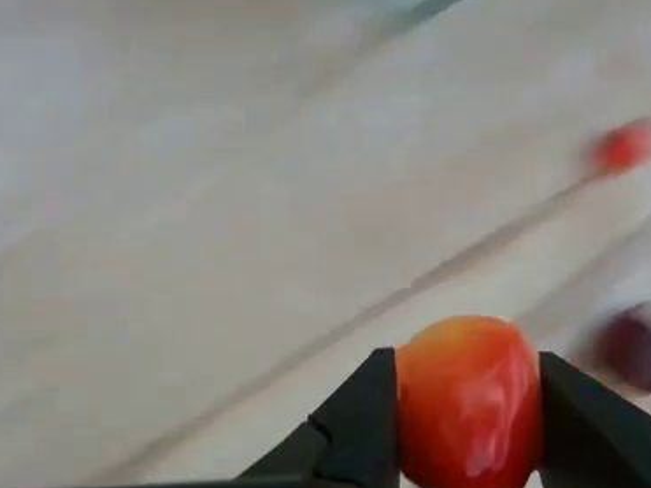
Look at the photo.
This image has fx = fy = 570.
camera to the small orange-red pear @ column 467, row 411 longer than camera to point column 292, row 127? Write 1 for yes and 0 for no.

0

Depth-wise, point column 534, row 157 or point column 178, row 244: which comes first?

Point column 178, row 244.

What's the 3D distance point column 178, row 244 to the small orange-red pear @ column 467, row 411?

Roughly 15 centimeters.

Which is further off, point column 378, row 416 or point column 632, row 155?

Point column 632, row 155.

